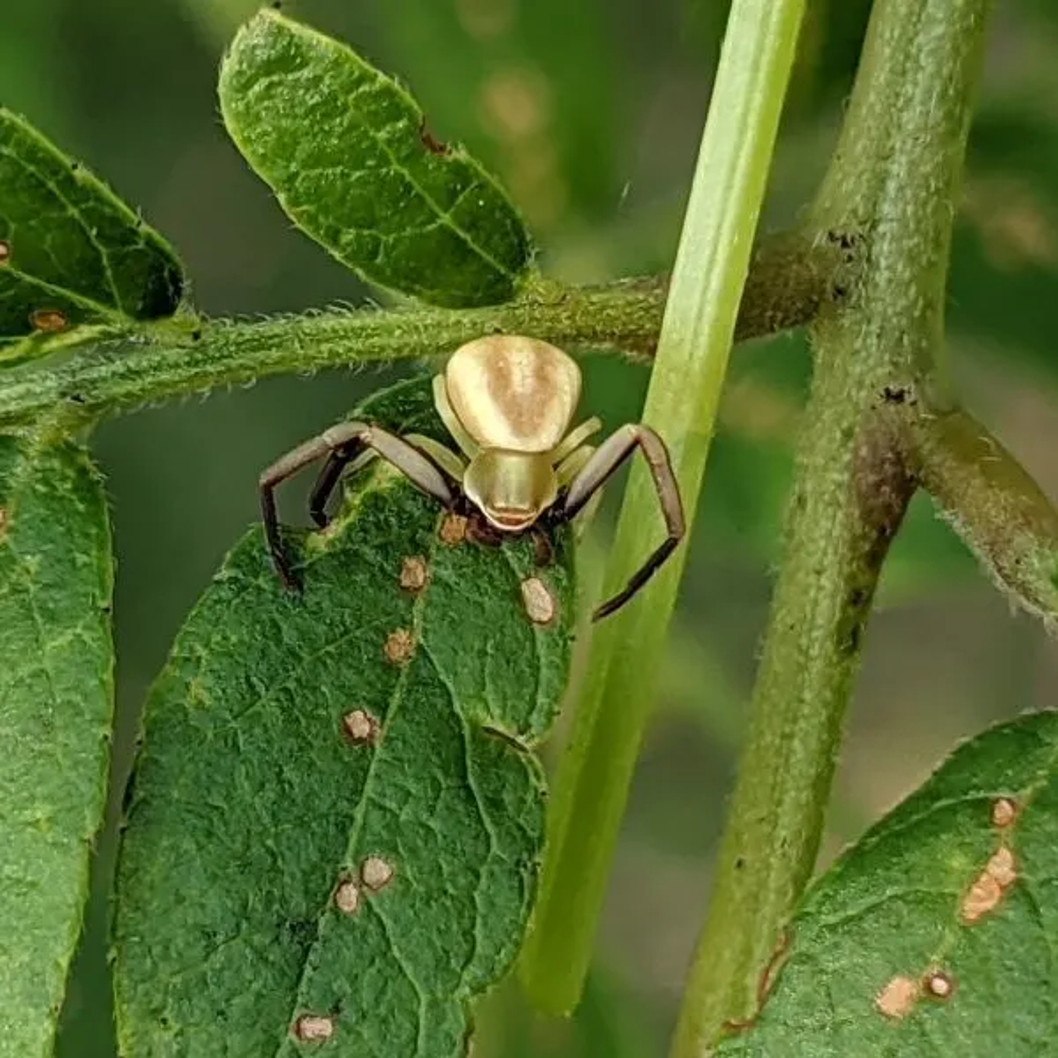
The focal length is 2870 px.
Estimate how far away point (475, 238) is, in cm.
10.8
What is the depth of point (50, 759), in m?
0.102
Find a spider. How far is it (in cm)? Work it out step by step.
Pixel: (496, 452)
Edges: (263, 473), (665, 452)
Apparent span = √((665 − 263)² + (473 − 452)²) = 403 px
True span ≈ 1.6 cm
Distance from the camera = focal length × true span ÷ apparent span = 2870 × 1.6 ÷ 403 = 11.4 cm
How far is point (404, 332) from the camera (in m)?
0.108
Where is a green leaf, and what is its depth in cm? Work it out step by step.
Pixel: (339, 797)
Edges: (233, 1057), (429, 390)
Apparent span = √((429 − 233)² + (1057 − 390)²) = 695 px
True span ≈ 2.5 cm
Distance from the camera = focal length × true span ÷ apparent span = 2870 × 2.5 ÷ 695 = 10.3 cm
